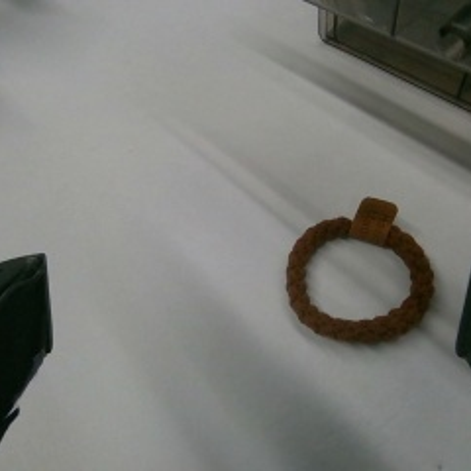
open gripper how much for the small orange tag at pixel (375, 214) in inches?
0.5 in

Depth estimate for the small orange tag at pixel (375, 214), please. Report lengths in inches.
6.5 in

